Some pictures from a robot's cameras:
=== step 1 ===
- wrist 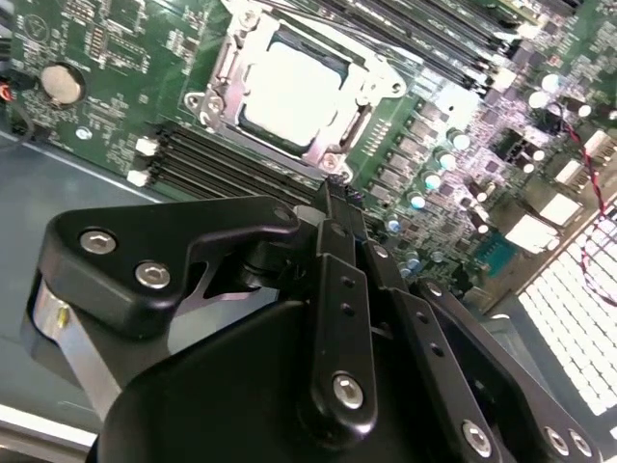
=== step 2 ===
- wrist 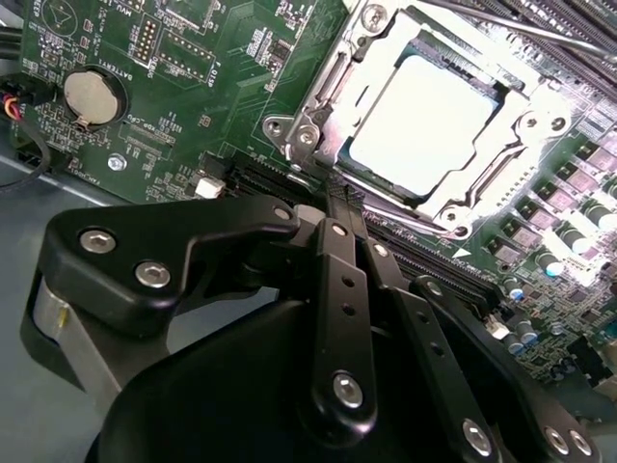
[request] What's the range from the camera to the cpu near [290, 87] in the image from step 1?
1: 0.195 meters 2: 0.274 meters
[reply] 1
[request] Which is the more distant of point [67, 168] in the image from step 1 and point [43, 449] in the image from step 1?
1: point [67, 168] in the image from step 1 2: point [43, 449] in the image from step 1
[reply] 1
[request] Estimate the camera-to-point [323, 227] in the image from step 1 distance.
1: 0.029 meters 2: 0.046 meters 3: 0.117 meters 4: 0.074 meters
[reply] 3
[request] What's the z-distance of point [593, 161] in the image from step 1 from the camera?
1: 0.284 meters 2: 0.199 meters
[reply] 2
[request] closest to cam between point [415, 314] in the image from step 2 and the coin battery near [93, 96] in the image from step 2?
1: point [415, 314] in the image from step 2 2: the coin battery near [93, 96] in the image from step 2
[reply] 1
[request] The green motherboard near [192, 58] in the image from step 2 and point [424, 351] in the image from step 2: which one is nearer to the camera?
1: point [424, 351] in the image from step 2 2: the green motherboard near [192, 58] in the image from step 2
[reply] 1
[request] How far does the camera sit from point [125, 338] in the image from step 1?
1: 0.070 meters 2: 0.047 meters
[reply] 1
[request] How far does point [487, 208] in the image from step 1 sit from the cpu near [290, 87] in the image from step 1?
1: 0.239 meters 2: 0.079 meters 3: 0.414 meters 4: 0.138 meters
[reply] 4
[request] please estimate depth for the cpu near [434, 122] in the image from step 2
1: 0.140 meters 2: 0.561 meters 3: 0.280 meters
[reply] 1
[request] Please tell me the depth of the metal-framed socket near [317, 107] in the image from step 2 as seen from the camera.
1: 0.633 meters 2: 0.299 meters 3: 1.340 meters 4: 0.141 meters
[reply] 4
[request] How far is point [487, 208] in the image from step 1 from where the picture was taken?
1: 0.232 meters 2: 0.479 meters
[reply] 1
